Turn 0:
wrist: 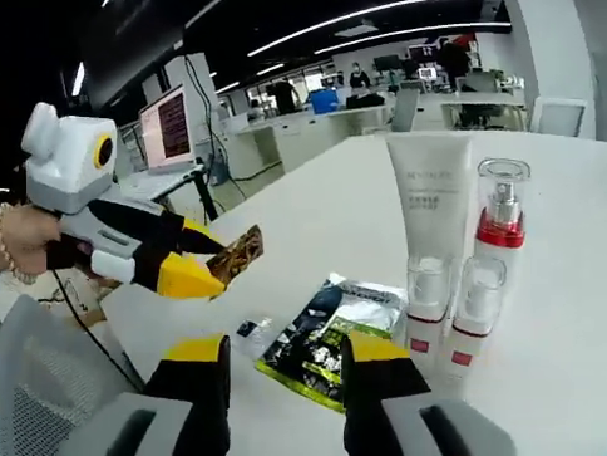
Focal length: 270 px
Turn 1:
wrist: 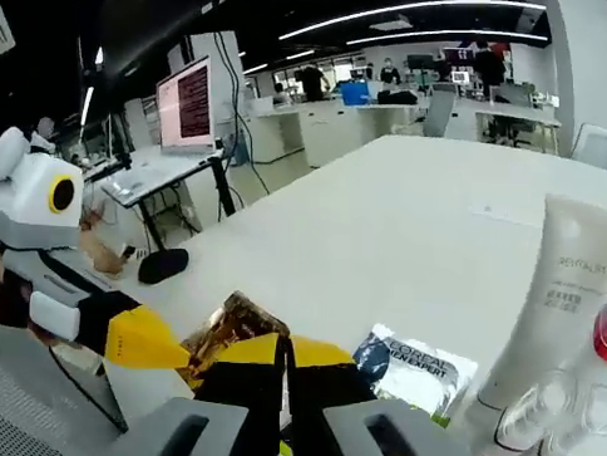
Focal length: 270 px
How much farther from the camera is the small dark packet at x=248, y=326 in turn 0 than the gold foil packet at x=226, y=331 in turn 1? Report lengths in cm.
17.1 cm

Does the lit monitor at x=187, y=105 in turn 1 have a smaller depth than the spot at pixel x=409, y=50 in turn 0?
yep

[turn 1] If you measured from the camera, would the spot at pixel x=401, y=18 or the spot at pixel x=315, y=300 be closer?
the spot at pixel x=315, y=300

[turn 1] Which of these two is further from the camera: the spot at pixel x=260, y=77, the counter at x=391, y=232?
the spot at pixel x=260, y=77

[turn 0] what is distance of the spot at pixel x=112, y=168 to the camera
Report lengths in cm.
18.3 cm

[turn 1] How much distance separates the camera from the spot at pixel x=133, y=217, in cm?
154.0 cm

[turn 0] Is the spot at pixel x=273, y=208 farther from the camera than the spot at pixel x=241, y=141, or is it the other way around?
the spot at pixel x=241, y=141

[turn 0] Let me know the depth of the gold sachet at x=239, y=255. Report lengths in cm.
20.9 cm

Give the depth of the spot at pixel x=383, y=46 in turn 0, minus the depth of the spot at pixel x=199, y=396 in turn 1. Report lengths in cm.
459.2 cm

